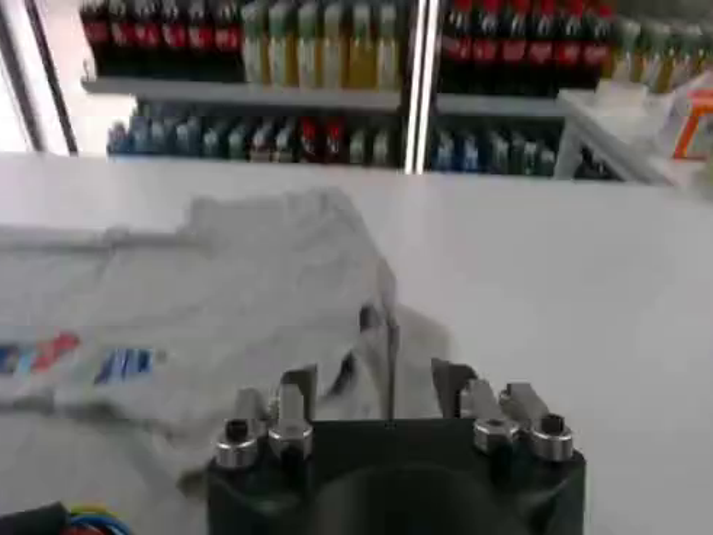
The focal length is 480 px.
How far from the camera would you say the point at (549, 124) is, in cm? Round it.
~148 centimetres
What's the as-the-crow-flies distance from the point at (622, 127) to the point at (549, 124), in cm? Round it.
~63 centimetres
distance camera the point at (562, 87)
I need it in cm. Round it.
~128 centimetres
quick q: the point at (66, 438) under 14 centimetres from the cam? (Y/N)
N
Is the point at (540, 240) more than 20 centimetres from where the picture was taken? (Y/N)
Y
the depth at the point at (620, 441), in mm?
~289 millimetres
